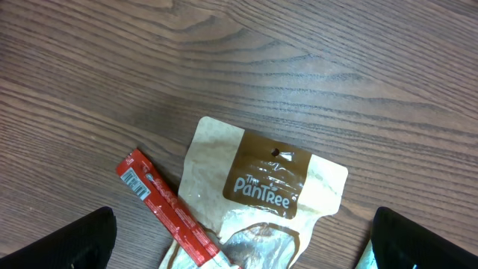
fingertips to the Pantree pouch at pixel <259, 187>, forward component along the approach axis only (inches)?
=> 4.2
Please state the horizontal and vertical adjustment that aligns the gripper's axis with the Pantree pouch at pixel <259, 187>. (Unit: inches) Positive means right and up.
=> (0.7, -2.6)
